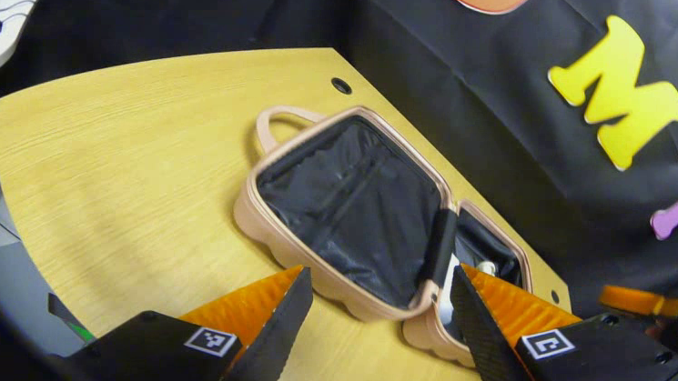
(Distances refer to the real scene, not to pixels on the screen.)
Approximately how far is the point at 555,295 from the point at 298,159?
2.585 ft

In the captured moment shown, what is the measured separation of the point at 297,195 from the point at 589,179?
2.217 ft

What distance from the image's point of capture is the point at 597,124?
0.43 meters

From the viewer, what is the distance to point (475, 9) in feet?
1.42

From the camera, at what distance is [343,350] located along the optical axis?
0.771ft

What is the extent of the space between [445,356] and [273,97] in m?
0.44

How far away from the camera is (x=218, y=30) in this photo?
49.1 cm

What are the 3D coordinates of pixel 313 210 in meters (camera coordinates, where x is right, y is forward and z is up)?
(-0.024, 0.266, -0.021)

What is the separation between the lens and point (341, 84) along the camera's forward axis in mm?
538

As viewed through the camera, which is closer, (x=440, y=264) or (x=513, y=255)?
(x=440, y=264)

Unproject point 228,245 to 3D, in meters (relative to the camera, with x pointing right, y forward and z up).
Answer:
(-0.098, 0.238, -0.056)

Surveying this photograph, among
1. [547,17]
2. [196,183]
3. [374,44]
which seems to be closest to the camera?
[196,183]

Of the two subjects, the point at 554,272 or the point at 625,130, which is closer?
the point at 625,130

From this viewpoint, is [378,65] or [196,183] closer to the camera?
[196,183]

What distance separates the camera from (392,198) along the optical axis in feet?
1.16

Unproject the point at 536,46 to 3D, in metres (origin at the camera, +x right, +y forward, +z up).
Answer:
(0.398, 0.417, 0.329)

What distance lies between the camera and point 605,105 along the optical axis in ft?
1.31

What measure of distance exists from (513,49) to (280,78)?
0.47 m

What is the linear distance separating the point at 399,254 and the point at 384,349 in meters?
0.12

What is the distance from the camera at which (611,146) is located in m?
0.44

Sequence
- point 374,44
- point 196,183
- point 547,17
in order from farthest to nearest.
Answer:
point 374,44 → point 547,17 → point 196,183

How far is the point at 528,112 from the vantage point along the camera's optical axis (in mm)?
501

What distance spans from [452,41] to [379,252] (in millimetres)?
514
